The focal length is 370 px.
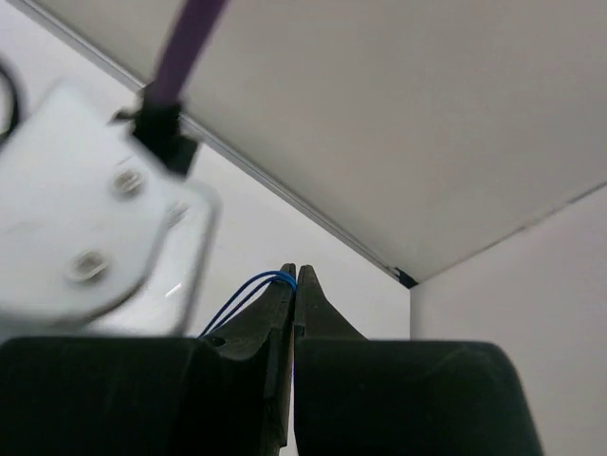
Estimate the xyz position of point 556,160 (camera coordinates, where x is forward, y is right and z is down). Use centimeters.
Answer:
(58.3, 38.7, -10.3)

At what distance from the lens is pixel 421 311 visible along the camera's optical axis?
789 millimetres

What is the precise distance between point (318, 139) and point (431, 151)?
19.4cm

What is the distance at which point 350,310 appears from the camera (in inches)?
26.52

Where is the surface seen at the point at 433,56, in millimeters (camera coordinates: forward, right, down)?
(521, 172, -237)

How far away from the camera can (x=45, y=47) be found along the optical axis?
21.43 inches

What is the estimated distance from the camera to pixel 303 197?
2.497 ft

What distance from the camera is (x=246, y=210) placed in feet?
2.084

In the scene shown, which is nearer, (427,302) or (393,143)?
(393,143)

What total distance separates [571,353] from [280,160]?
549mm

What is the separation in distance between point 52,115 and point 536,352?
62.9cm

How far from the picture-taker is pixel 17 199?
66 millimetres

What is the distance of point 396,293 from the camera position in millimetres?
788

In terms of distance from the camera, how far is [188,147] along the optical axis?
0.090 m

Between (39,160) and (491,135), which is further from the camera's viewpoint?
(491,135)

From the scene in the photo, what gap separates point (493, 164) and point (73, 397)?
677mm

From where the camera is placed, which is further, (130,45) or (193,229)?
(130,45)

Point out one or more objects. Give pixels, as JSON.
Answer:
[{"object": "blue cable", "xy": [277, 275]}]
